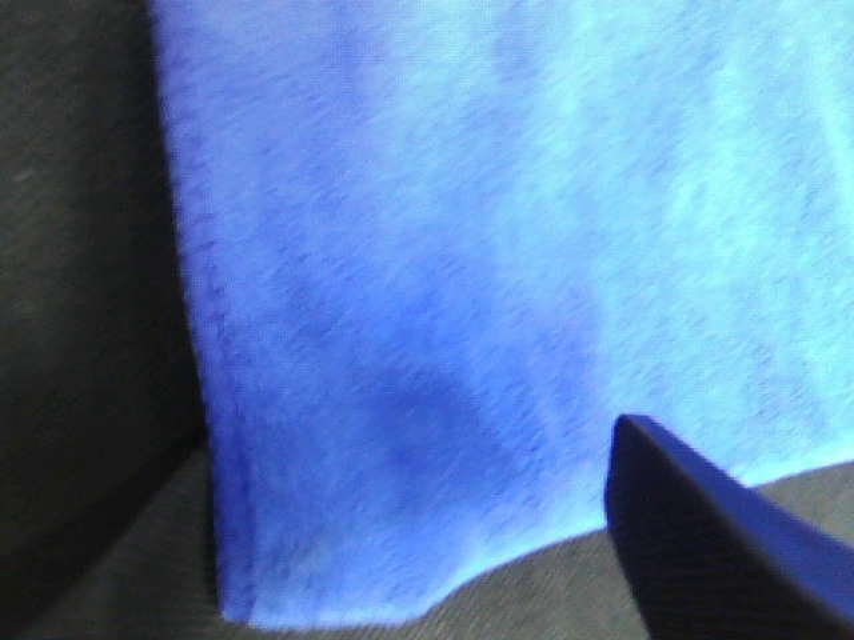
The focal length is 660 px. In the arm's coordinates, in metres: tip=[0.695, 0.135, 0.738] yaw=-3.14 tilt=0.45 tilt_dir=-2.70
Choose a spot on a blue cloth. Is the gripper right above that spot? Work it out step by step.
Blue cloth: pixel (482, 230)
Going straight down, the gripper lands at: (424, 463)
Error right in the image ≈ 0.014 m
Error up in the image ≈ 0.042 m
Image right, in the arm's axes = (cos(yaw), sin(yaw)) = (cos(-3.14), sin(-3.14)) = (-1.000, -0.002)
Image up, in the arm's axes = (-sin(yaw), cos(yaw)) = (0.002, -1.000)
Move = error right * image right + error up * image up = 0.014 * (-1.000, -0.002) + 0.042 * (0.002, -1.000) = (-0.014, -0.042) m
Target = tip + move = (0.695, 0.135) + (-0.014, -0.042) = (0.681, 0.093) m
Distance to move = sqrt((-0.014)^2 + (-0.042)^2) = 0.044 m
Lined up (within 0.02 m)? 0.044 >= 0.02, so no
